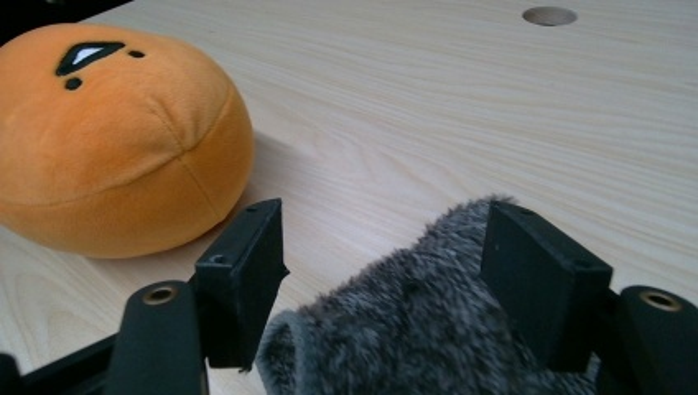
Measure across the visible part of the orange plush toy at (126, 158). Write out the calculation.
Actual span ≈ 10.5 cm
Endpoints: (126, 30), (126, 255)
Span in the image = 255 - 30 = 225 px
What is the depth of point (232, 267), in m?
0.065
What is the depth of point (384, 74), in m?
0.307
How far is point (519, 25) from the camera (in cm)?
34.6
